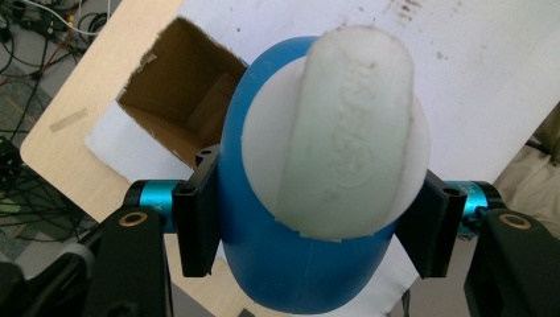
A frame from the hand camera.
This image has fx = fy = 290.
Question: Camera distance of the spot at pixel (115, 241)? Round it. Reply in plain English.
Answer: The depth of the spot at pixel (115, 241) is 6 centimetres.

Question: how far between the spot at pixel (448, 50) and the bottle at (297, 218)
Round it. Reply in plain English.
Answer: A straight line from the spot at pixel (448, 50) to the bottle at (297, 218) would be 43 centimetres long.

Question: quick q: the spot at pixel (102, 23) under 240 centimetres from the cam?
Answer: yes

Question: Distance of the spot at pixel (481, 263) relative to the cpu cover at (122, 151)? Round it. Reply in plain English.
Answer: I can't see the cpu cover here.

